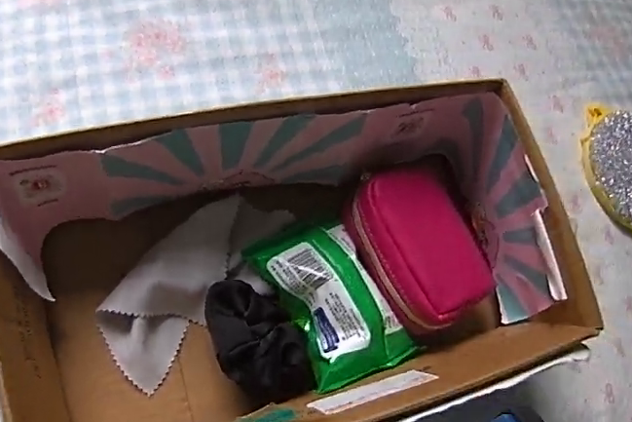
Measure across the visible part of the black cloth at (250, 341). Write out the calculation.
Real span ≈ 4.8 cm
Edge pixels: (216, 352), (298, 327)
Apparent span = √((298 − 216)² + (352 − 327)²) = 86 px
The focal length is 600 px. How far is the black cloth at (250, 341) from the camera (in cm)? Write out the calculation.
Depth = focal length × real span ÷ apparent span = 600 × 4.8 ÷ 86 = 33.5 cm
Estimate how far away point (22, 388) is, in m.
0.271
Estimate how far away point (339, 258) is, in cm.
35.4
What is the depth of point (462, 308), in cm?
34.1
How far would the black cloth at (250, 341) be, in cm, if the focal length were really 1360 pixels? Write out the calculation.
Depth = focal length × real span ÷ apparent span = 1360 × 4.8 ÷ 86 = 75.9 cm
